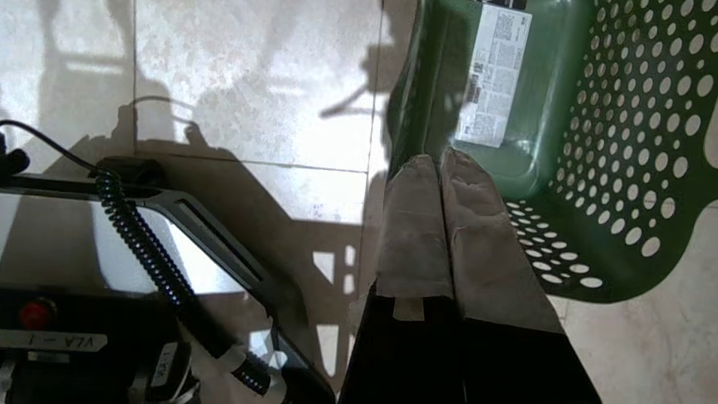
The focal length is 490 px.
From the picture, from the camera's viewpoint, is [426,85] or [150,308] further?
[426,85]

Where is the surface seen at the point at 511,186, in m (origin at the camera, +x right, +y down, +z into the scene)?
(0.234, -0.025, 0.729)

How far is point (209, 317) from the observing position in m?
0.51

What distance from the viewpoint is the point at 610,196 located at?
0.55 meters

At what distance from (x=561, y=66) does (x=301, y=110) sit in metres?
0.39

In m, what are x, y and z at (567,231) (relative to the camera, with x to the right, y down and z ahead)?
(0.256, 0.036, 0.580)

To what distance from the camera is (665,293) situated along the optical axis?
2.479ft

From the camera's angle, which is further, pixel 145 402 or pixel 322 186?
pixel 322 186

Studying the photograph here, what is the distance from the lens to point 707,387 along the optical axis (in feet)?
2.60

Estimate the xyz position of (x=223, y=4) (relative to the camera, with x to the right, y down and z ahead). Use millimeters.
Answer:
(-190, -280, 691)

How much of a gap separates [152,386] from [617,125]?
59.8 centimetres

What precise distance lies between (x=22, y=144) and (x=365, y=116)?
1.655 ft

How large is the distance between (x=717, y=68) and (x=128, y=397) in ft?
2.17

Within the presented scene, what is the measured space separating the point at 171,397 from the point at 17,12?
1.890 ft

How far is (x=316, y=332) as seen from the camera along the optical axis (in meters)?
0.80

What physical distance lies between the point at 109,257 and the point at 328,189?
12.66 inches

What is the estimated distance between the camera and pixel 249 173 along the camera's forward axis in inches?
29.16

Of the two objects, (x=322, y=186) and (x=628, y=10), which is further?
(x=322, y=186)

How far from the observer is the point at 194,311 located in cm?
49.9

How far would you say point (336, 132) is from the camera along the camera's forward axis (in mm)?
722

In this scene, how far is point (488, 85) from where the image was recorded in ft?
2.31
